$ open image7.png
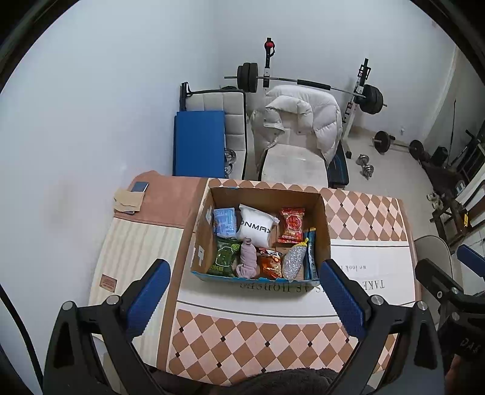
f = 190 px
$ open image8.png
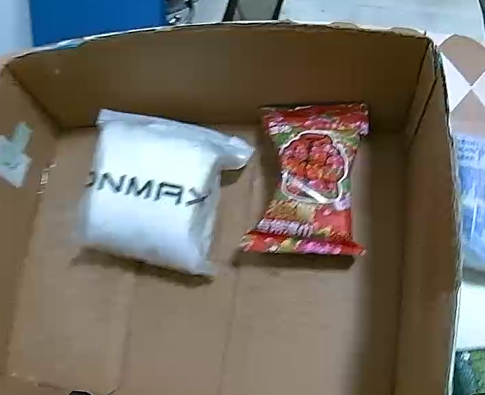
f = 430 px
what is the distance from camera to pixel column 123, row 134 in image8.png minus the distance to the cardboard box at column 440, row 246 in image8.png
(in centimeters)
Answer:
Roughly 10.6 centimeters farther from the camera.
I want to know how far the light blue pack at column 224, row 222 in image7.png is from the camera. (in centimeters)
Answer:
The light blue pack at column 224, row 222 in image7.png sits about 54.9 centimeters away.
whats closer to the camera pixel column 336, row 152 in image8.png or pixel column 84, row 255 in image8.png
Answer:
Pixel column 336, row 152 in image8.png is in front.
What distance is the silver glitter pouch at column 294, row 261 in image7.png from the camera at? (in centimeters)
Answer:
47.4 centimeters from the camera.
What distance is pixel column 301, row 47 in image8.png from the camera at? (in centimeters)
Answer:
The depth is 28.0 centimeters.
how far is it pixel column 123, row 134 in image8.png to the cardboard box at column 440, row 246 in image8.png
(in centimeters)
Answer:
23.4 centimeters or so.
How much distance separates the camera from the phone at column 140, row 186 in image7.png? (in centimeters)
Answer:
The phone at column 140, row 186 in image7.png sits about 69.6 centimeters away.
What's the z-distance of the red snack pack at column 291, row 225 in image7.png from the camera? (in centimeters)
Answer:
Maybe 54.2 centimeters.
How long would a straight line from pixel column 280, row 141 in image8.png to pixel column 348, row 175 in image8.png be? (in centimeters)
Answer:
That's roughly 5.5 centimeters.
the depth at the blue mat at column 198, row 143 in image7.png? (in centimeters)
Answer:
It's roughly 102.9 centimeters from the lens.
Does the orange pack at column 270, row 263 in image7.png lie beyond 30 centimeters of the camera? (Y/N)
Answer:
Y.
